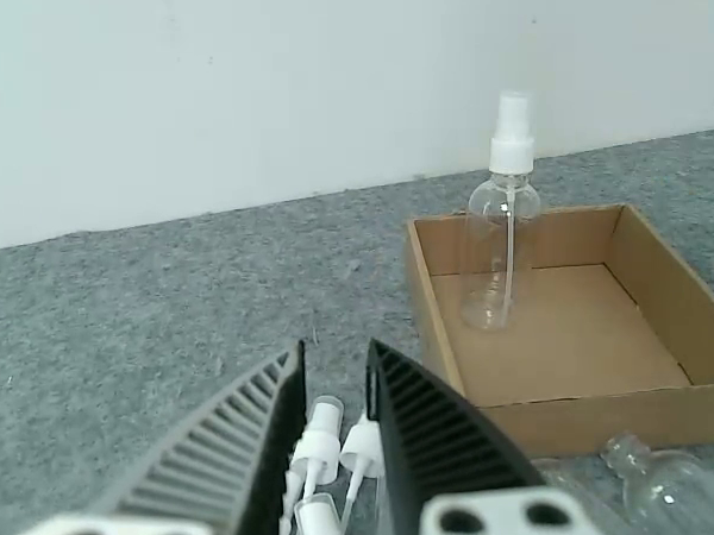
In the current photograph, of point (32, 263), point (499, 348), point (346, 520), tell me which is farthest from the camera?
point (32, 263)

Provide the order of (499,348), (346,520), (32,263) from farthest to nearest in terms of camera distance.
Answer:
(32,263), (499,348), (346,520)

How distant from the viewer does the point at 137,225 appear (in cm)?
59.6

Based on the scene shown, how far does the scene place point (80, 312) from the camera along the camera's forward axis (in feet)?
1.56

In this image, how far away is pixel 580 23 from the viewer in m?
0.55

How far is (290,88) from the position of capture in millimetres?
539

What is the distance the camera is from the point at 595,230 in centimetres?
45.3

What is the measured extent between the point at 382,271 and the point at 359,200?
0.12 metres

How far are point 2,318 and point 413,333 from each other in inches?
14.16

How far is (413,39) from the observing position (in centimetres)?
53.2

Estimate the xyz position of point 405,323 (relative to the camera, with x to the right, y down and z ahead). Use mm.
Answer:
(39, 46, 437)

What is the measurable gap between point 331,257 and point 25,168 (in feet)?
1.04

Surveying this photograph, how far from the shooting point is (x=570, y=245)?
1.515 ft

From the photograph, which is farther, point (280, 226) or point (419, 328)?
point (280, 226)

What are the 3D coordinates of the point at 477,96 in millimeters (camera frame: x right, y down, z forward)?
(131, -186, 582)

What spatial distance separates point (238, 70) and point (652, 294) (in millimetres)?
414

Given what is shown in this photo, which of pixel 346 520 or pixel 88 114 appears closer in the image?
pixel 346 520

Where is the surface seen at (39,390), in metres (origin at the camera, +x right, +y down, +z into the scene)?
(-0.237, 0.092, 0.407)

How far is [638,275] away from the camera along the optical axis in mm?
428

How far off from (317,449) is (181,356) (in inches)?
6.37

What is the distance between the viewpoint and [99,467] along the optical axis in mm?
352

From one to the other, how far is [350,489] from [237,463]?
24.7 cm
